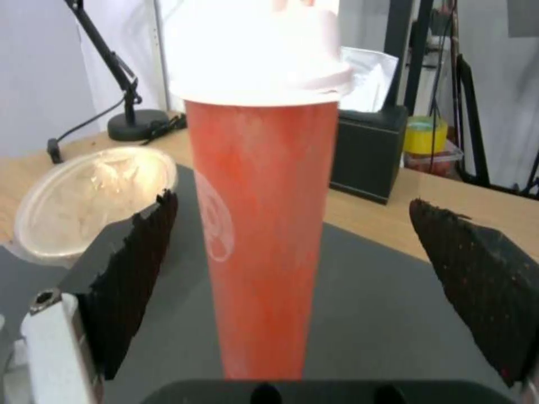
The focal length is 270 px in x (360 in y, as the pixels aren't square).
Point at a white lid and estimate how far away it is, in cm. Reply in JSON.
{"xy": [96, 189], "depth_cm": 35.6}
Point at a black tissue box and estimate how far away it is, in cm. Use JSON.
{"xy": [369, 143], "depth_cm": 40.3}
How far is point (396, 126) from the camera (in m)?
0.384
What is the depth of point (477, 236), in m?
0.089
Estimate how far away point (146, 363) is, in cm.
22.9
